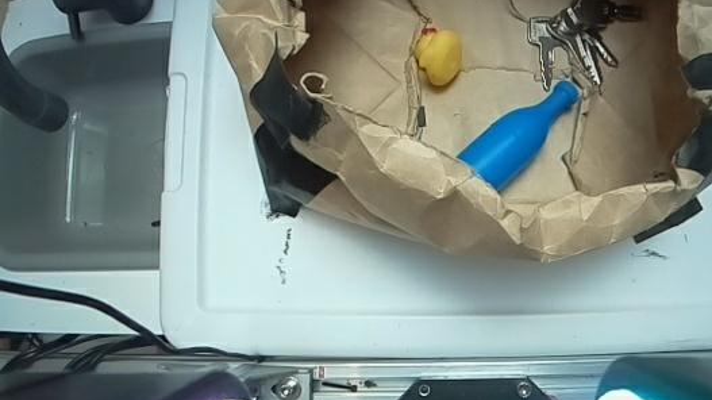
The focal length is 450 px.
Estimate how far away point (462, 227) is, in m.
0.183
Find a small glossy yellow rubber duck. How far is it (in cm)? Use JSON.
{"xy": [437, 50], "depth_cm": 27.6}
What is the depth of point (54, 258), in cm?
29.2
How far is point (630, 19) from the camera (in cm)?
28.9
